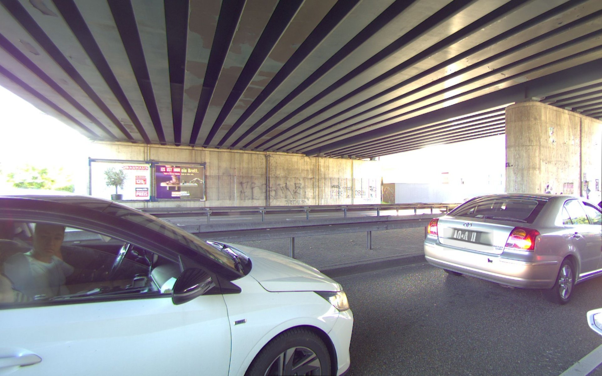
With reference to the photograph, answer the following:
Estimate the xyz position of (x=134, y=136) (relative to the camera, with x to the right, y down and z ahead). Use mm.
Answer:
(-12069, -3738, 22134)

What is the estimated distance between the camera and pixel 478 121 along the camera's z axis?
1808 centimetres

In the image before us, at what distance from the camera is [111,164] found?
21.6 metres

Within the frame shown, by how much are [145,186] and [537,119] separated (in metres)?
23.5

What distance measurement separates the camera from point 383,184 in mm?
38316

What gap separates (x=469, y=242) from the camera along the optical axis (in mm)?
4368

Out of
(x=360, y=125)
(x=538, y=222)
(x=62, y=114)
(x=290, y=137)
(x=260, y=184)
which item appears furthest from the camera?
(x=260, y=184)

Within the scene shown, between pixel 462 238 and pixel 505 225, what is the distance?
22.2 inches

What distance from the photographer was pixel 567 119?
13.6 metres

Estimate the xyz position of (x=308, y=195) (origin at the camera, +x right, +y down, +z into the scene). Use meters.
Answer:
(0.51, 0.51, 29.87)

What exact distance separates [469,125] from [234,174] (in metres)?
17.7

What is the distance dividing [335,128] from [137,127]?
14.3m

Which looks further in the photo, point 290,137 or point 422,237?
point 290,137

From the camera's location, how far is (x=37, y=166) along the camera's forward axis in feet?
136

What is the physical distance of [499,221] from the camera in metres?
4.20

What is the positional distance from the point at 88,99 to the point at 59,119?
533 cm

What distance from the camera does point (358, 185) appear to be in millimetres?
33000

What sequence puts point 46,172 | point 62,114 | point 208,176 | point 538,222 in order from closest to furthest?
point 538,222
point 62,114
point 208,176
point 46,172

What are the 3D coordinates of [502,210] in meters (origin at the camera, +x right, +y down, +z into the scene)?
(2.86, 0.28, 4.43)

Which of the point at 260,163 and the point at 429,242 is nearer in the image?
the point at 429,242

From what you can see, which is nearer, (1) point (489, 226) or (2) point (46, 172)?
(1) point (489, 226)

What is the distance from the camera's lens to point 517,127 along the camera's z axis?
1224cm

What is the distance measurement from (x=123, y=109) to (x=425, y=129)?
58.3ft
